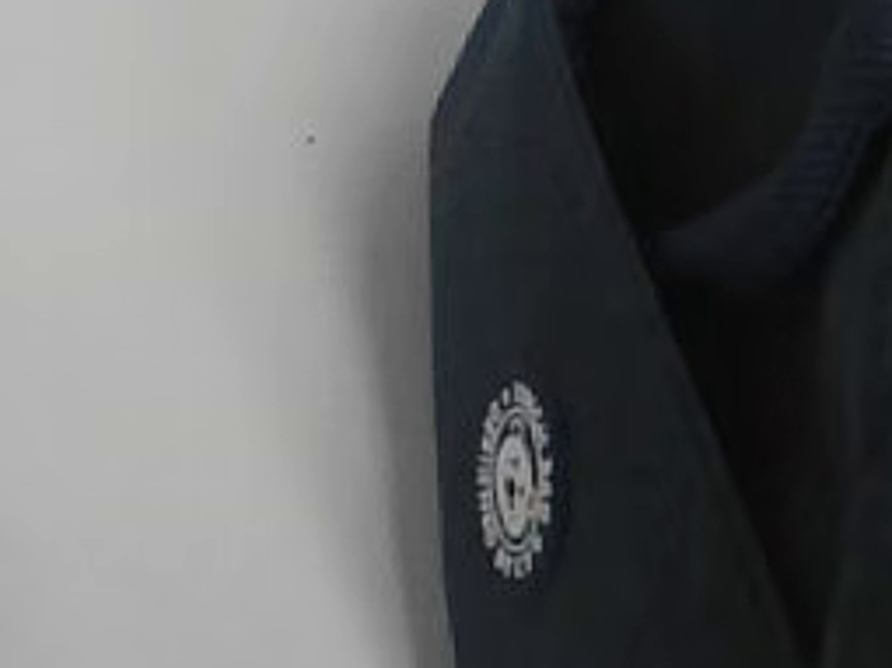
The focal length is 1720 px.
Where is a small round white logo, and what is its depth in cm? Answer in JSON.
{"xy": [515, 435], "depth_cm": 33.0}
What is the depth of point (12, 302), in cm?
39.9
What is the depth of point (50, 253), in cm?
41.0
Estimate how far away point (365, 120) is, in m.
0.457
